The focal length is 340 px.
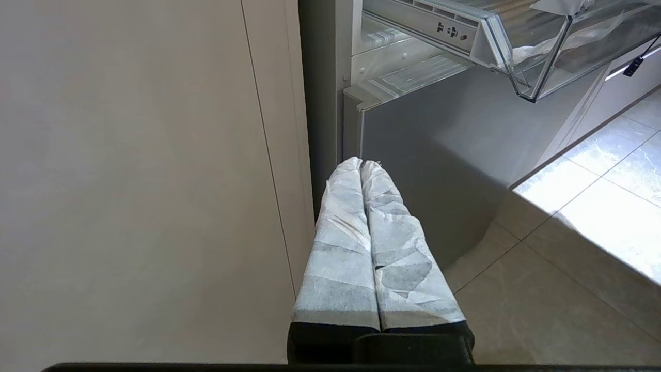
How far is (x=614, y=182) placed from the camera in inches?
53.89

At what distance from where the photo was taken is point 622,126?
1.585m

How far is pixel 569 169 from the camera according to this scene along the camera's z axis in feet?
4.648

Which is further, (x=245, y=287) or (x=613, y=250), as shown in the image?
(x=613, y=250)

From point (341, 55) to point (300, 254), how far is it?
15.75 inches

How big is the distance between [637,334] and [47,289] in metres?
1.411

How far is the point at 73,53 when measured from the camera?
283 mm

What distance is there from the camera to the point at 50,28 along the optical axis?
0.265 metres

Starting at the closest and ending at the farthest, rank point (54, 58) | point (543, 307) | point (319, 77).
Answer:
point (54, 58), point (319, 77), point (543, 307)

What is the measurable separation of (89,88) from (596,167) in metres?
1.751

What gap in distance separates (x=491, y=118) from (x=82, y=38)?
625 millimetres

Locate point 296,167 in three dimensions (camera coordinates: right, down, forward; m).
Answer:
(-0.049, -0.028, 0.527)

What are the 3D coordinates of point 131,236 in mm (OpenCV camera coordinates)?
(-246, 64, 424)

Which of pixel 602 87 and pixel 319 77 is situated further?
pixel 602 87

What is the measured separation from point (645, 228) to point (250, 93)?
4.991ft

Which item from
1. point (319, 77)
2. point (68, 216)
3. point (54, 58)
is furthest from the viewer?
point (319, 77)

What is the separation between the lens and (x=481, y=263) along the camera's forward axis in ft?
3.758

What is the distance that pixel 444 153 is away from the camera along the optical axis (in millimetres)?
609

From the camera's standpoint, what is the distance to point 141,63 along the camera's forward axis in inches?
12.45

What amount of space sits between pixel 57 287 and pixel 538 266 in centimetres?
127.6

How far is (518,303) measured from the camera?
1054 mm

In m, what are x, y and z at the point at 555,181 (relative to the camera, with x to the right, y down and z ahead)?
(0.928, -0.016, 1.375)

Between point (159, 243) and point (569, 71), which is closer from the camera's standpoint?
point (569, 71)
